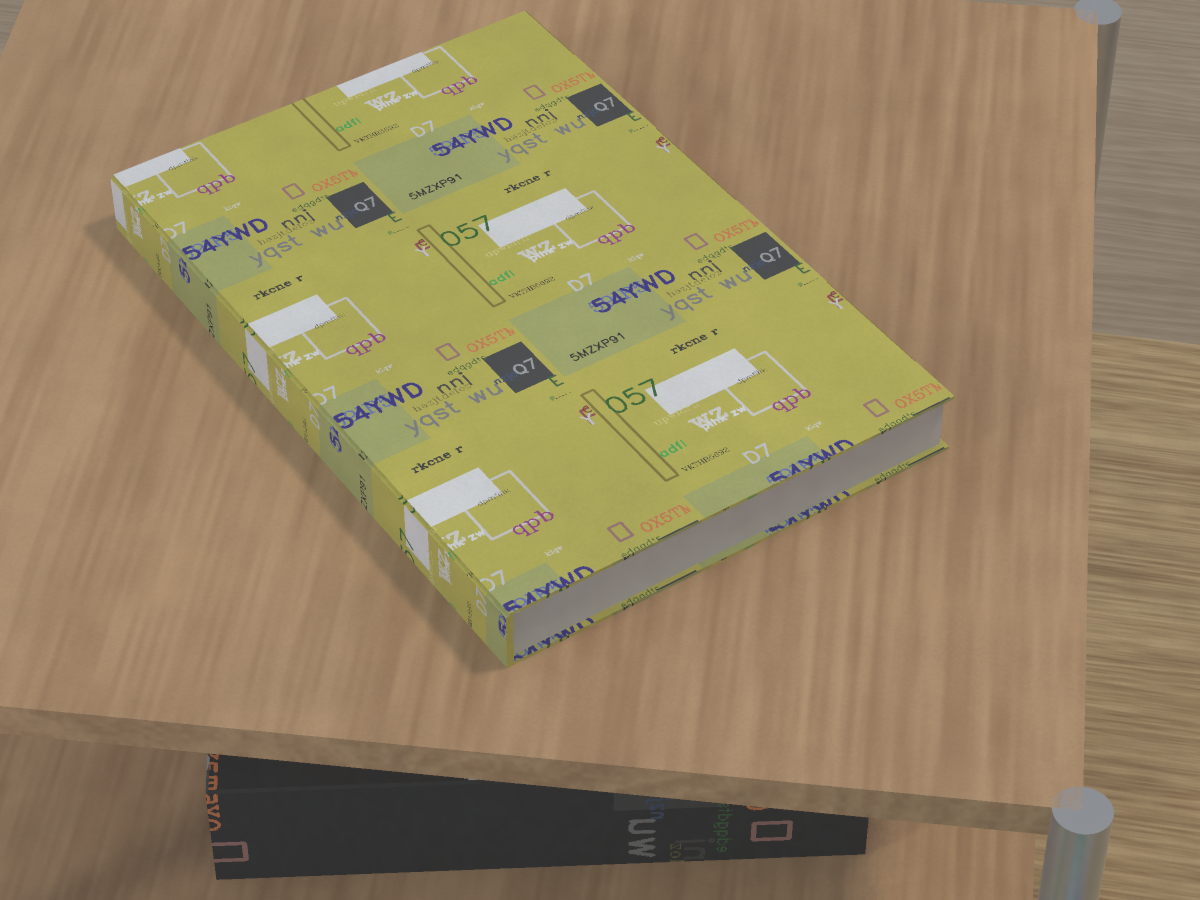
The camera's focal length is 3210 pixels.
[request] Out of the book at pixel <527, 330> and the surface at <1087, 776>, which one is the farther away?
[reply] the surface at <1087, 776>
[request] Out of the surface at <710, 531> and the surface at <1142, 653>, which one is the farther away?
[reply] the surface at <1142, 653>
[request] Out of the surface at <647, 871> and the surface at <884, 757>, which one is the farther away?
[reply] the surface at <647, 871>
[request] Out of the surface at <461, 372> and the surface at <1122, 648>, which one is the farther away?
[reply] the surface at <1122, 648>
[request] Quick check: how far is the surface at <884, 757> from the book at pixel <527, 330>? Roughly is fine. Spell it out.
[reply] fifteen centimetres
